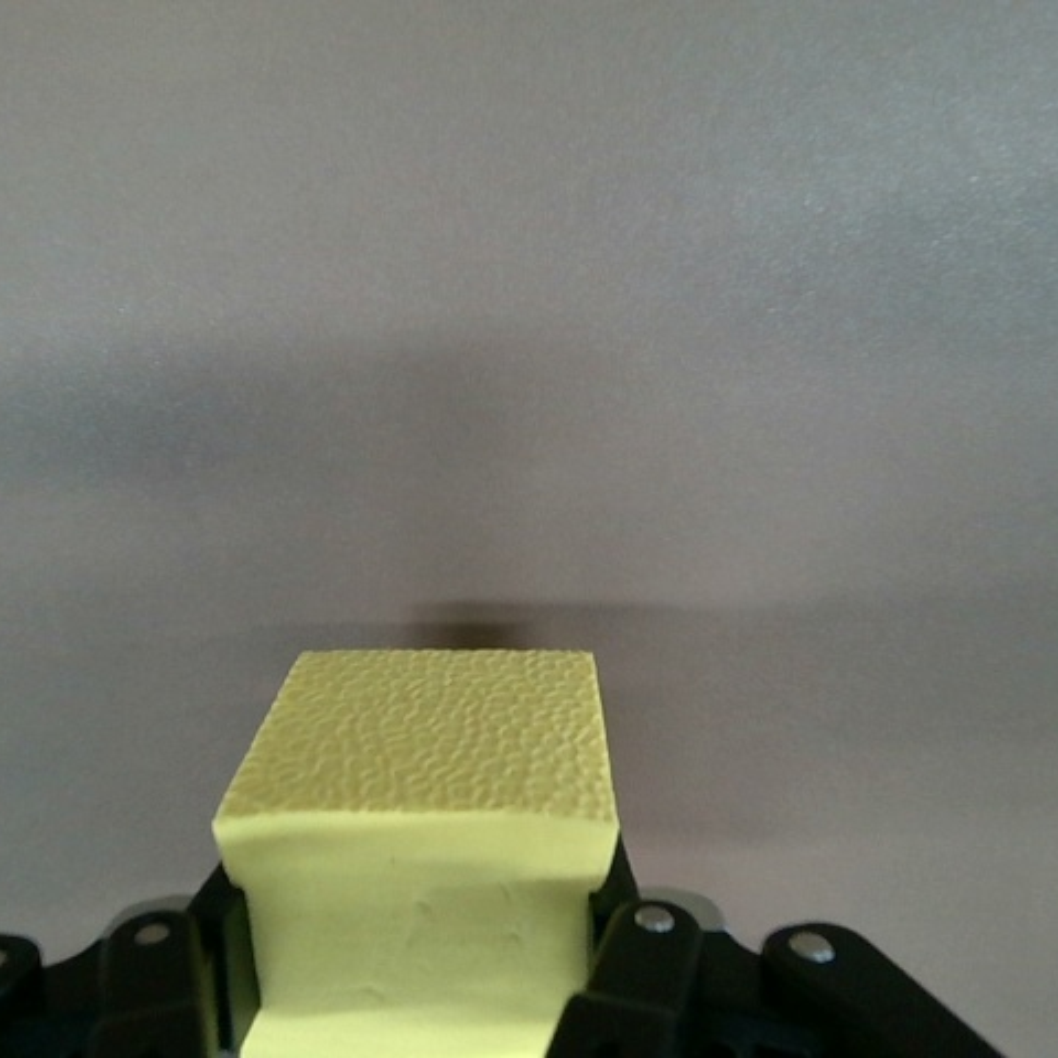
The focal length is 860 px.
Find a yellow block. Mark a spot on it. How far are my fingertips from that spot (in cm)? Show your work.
Where the fingertips would meet: at (431, 843), depth ~ 16.4 cm
Yellow block: at (417, 827), depth ~ 12.7 cm
Ahead = object depth - fingertip depth = 12.7 - 16.4 = -3.7 cm
Right of the fingertips ~ 0.0 cm
Down from the fingertips ~ -1.6 cm
Distance = sqrt(ahead**2 + right**2 + down**2) = sqrt((-3.7)**2 + 0.0**2 + (-1.6)**2) = 4.0 cm
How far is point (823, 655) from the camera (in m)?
0.204
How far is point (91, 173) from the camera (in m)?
0.192
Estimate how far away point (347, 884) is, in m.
0.129
